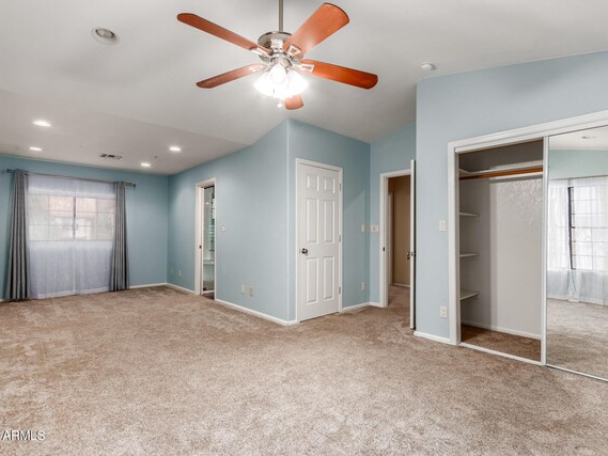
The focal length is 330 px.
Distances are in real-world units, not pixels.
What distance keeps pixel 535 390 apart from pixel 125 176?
731 cm

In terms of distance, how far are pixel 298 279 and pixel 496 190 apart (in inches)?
101

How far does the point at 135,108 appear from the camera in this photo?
364 centimetres

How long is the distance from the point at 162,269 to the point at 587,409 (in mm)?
7204

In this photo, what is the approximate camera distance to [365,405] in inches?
85.9

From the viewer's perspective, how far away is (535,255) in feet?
11.2

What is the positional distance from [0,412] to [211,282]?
4452 mm

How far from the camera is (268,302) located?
4.41 m

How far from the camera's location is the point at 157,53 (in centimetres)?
283

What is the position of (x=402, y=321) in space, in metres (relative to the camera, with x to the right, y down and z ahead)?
(1.26, 1.20, 4.16)

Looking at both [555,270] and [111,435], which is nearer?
[111,435]

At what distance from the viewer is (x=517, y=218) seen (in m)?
3.54

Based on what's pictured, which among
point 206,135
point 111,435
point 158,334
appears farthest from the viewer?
point 206,135

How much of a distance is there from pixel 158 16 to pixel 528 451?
11.8 ft

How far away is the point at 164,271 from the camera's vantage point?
733cm

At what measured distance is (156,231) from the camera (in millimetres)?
7250

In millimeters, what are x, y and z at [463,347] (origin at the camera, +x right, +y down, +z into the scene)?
(1582, 1186, 3216)

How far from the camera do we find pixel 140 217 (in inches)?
276

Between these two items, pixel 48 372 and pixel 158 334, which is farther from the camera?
pixel 158 334

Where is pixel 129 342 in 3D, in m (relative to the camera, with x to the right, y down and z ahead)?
(-1.84, 1.21, 3.51)

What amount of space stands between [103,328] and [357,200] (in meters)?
3.78

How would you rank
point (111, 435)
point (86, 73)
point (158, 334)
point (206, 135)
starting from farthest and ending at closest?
point (206, 135) → point (158, 334) → point (86, 73) → point (111, 435)

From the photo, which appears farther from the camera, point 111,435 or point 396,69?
point 396,69
